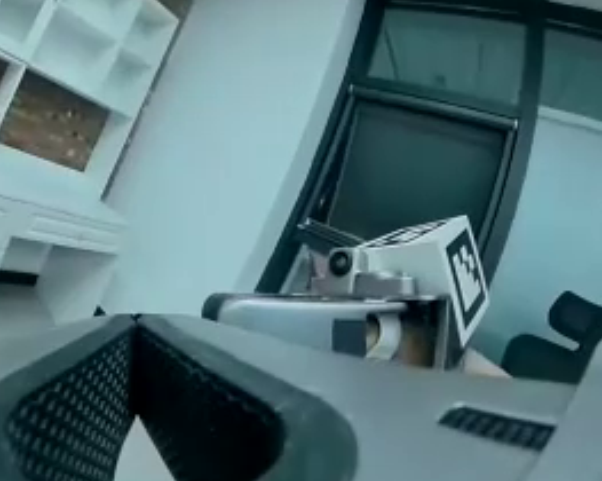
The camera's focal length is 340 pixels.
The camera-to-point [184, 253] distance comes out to 1.7 m.
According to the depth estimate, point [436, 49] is 1.9 m from the camera.
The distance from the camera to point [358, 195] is 1.9 m.
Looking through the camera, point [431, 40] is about 1.9 m away.
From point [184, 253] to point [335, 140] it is 1.0 m.
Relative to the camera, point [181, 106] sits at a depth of 1.8 m.
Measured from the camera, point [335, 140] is 1.8 m away.
